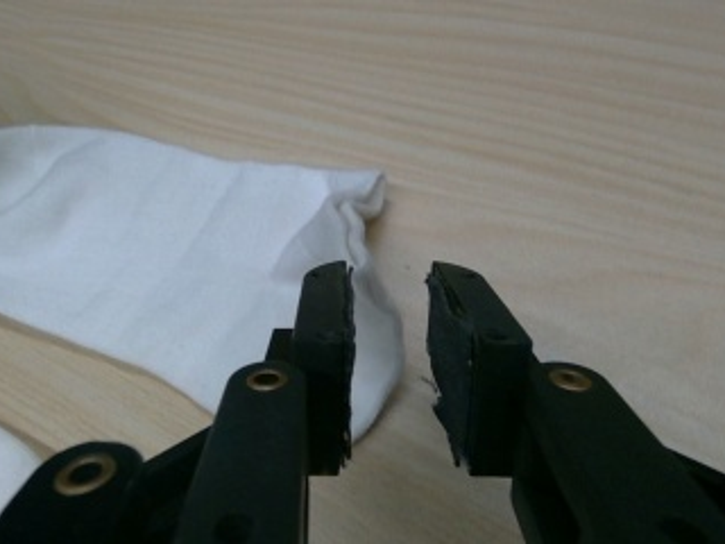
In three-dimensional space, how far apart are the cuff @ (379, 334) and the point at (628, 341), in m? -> From the cuff @ (379, 334) to the point at (628, 341) it is 0.066 m.
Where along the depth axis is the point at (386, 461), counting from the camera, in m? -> Looking through the camera, the point at (386, 461) is about 0.123 m away.
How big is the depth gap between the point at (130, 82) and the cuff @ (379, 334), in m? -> In this image, the point at (130, 82) is behind the cuff @ (379, 334) by roughly 0.090 m.
